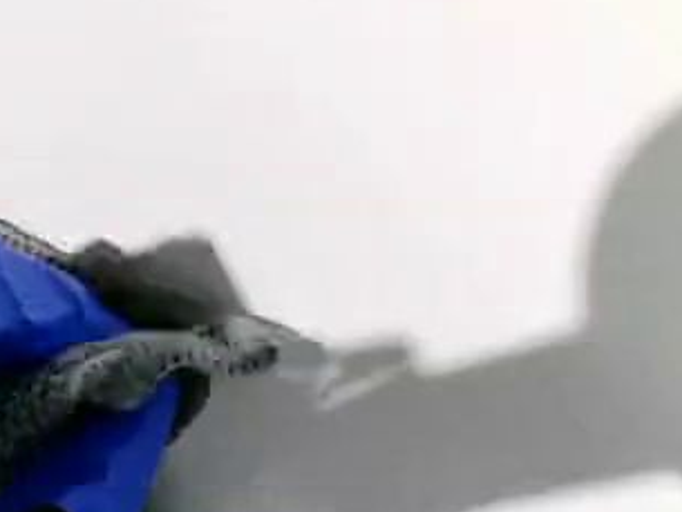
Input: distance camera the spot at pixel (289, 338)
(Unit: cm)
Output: 13.8 cm
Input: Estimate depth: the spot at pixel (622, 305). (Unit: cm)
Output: 12.4 cm
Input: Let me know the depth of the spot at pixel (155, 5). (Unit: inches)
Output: 4.8 in
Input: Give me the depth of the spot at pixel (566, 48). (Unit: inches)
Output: 4.5 in
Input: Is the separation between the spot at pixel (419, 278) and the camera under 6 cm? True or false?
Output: False
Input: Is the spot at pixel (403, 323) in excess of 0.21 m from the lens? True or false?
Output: False
